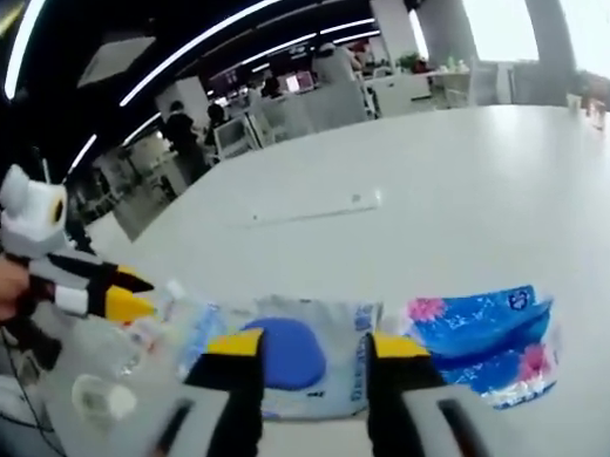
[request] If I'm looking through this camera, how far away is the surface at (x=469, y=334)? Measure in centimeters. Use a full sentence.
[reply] The camera is separated from the surface at (x=469, y=334) by 14.6 cm.
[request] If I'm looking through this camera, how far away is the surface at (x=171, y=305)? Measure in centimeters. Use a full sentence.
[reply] The camera is separated from the surface at (x=171, y=305) by 30.5 cm.
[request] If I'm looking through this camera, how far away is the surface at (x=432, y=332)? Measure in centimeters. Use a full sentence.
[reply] The camera is separated from the surface at (x=432, y=332) by 17.1 cm.
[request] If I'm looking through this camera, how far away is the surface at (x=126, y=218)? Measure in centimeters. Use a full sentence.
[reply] The camera is separated from the surface at (x=126, y=218) by 409.2 cm.
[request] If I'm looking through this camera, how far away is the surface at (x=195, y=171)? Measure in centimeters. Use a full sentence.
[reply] The camera is separated from the surface at (x=195, y=171) by 337.1 cm.
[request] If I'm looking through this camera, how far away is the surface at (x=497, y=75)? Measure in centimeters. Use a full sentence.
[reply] The camera is separated from the surface at (x=497, y=75) by 154.9 cm.
